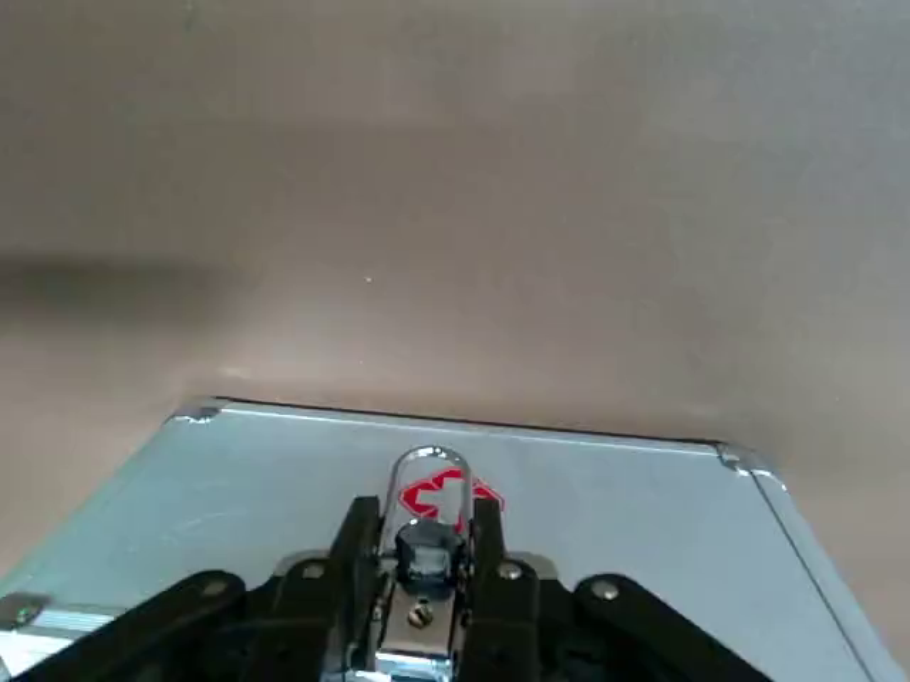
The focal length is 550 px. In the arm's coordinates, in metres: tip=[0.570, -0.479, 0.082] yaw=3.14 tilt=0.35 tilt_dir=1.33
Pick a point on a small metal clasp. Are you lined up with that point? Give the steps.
Small metal clasp: pixel (425, 475)
Spot straight below the gripper: (430, 515)
Error right in the image ≈ -0.006 m
Error up in the image ≈ -0.008 m (measured parallel to the ground, though from here the point appears above the landing spot)
Image right, in the arm's axes = (cos(yaw), sin(yaw)) = (cos(3.14), sin(3.14)) = (-1.000, 0.002)
Image up, in the arm's axes = (-sin(yaw), cos(yaw)) = (-0.002, -1.000)
Move = error right × image right + error up × image up = -0.006 × (-1.000, 0.002) + (-0.008) × (-0.002, -1.000) = (0.006, 0.008) m
New position = tip + move = (0.570, -0.479) + (0.006, 0.008) = (0.576, -0.471) m
Distance to move = √(0.006² + 0.008²) = 0.010 m
Lined up (within 0.02 m)? 0.010 < 0.02, so yes
